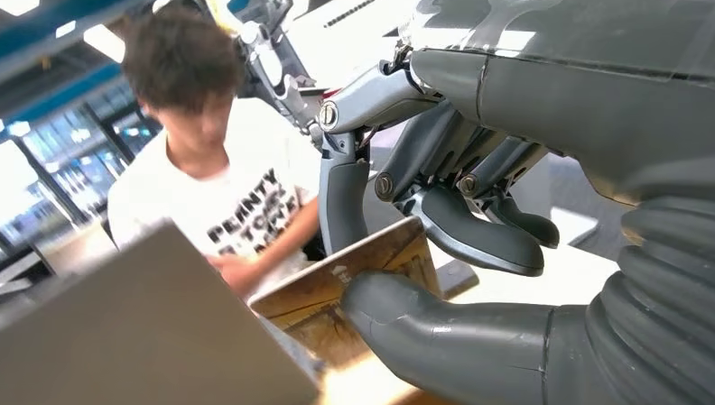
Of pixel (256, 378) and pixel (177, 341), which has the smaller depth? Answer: pixel (177, 341)
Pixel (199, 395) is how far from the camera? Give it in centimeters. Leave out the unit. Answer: 32.4
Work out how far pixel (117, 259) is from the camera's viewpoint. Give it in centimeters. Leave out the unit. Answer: 25.2
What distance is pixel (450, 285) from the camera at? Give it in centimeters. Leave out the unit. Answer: 43.9
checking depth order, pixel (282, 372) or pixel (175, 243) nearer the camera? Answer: pixel (175, 243)
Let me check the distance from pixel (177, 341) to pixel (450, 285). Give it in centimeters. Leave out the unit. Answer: 28.1
